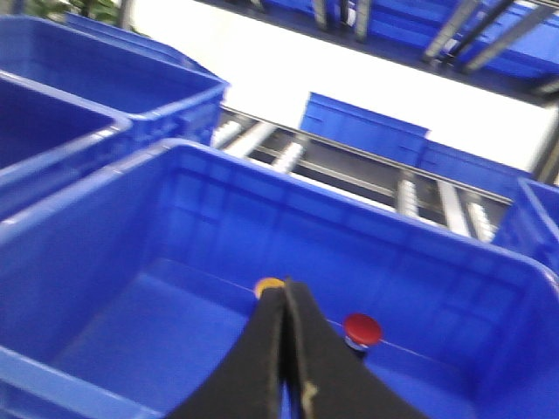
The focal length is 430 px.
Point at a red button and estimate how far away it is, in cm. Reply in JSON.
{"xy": [363, 331], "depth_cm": 41.5}
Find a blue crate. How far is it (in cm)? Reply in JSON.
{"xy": [131, 271], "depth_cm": 47.6}
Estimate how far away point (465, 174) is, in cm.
179.0
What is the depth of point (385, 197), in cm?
111.5
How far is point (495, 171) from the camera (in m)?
1.769
